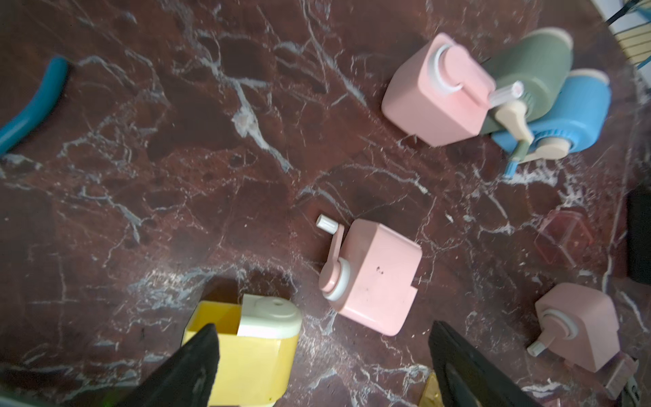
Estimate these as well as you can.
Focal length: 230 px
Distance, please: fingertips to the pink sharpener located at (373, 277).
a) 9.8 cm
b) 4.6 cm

a

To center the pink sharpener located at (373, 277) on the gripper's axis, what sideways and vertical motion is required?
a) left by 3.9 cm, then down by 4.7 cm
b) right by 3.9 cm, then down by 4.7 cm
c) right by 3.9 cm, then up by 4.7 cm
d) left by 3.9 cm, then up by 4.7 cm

b

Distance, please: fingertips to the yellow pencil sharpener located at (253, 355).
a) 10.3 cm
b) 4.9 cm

a

